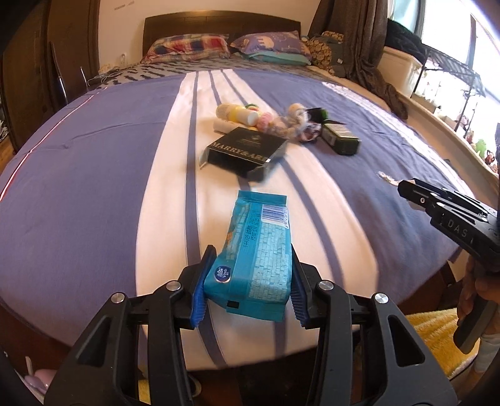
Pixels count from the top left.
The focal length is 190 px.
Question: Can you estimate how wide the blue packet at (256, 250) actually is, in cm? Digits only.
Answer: 3.6

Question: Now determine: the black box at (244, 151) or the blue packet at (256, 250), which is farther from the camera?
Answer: black box

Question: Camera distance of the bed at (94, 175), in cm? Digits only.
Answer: 18.2

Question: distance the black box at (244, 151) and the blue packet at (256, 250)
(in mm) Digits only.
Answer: 126

